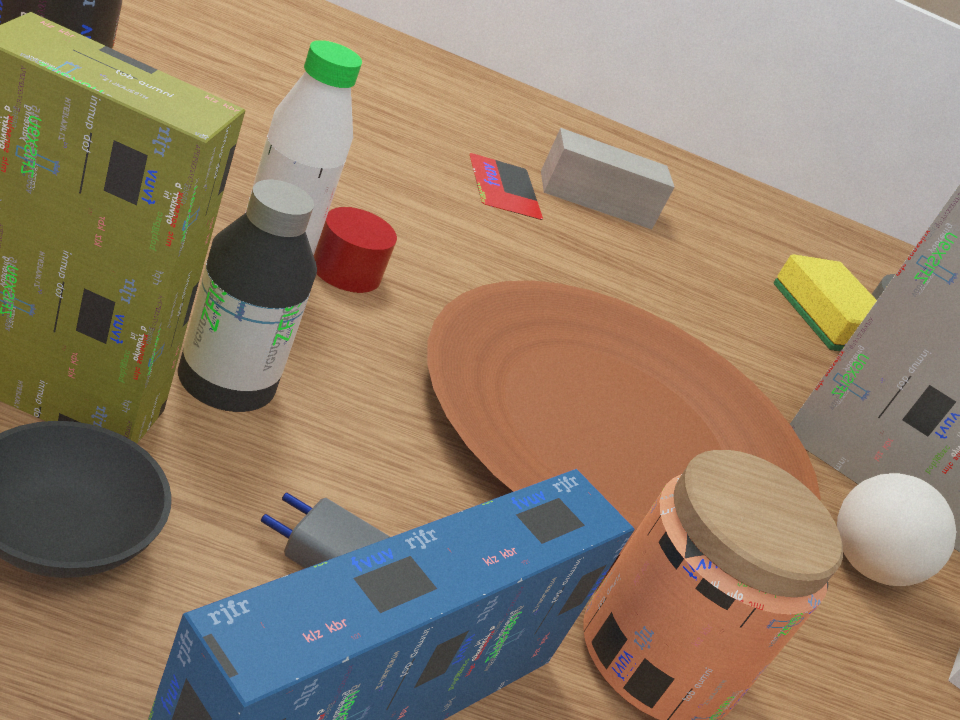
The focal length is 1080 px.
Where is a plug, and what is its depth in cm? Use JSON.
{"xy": [323, 532], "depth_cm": 49.6}
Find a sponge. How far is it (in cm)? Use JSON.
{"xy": [825, 297], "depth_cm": 89.4}
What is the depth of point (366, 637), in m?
0.361
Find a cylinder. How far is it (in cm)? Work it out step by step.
Position in the image: (354, 249)
Opposite edges: (341, 289), (367, 211)
Size in pixels = √((367 - 341)² + (289 - 211)²) = 82 px
Actual size ≈ 5.6 cm
Depth = focal length × actual size / size in pixels = 1080 × 5.6 / 82 = 73.8 cm
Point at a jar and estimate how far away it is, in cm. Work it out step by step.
Position in the image: (711, 586)
Opposite edges: (635, 706), (789, 474)
Size in pixels = √((789 - 635)² + (706 - 474)²) = 278 px
Actual size ≈ 12.9 cm
Depth = focal length × actual size / size in pixels = 1080 × 12.9 / 278 = 50.1 cm
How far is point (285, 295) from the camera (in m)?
0.528
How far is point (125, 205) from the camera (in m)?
0.441
